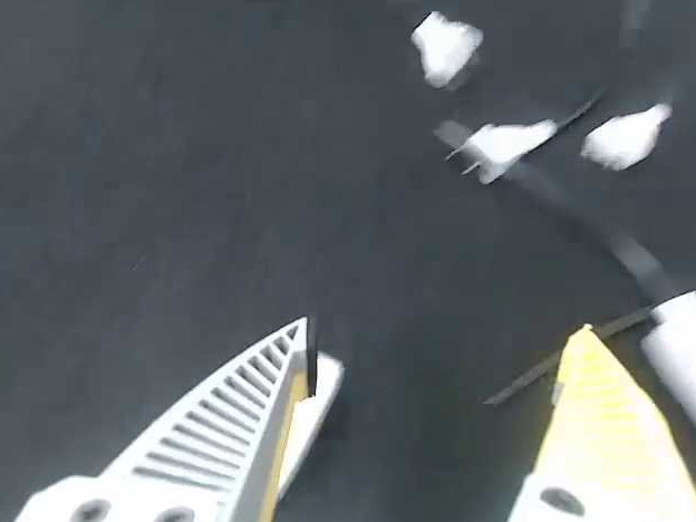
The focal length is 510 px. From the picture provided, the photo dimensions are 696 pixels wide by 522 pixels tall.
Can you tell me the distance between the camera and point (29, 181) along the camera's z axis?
240mm

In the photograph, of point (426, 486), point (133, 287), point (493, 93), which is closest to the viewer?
point (426, 486)

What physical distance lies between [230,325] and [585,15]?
28.1cm

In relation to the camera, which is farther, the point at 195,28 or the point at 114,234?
the point at 195,28

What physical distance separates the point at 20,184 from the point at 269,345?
19.5 centimetres

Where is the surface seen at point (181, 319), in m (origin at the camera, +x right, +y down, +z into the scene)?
(-0.070, 0.024, 0.212)

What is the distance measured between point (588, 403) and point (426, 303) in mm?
130

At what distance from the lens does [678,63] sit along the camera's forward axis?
296mm

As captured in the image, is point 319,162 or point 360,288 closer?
point 360,288

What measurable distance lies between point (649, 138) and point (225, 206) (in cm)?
21.4

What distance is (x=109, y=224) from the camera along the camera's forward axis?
23.1 centimetres

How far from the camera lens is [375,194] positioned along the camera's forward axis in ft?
0.802

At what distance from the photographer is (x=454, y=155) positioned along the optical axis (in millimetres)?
257

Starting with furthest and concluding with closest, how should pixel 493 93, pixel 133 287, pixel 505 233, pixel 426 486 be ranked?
pixel 493 93 > pixel 505 233 > pixel 133 287 > pixel 426 486

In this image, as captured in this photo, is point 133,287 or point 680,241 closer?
point 133,287

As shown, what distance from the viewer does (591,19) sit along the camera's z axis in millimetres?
310

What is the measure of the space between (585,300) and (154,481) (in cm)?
19.9

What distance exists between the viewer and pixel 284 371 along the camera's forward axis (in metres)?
0.105

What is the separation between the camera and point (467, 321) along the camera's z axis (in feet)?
0.712

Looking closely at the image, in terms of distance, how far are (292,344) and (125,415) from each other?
115mm

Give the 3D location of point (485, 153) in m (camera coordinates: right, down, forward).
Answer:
(0.069, -0.054, 0.256)

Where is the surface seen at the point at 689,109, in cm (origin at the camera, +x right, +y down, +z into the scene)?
(18.7, -8.3, 27.9)

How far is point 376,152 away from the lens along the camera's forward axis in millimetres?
256
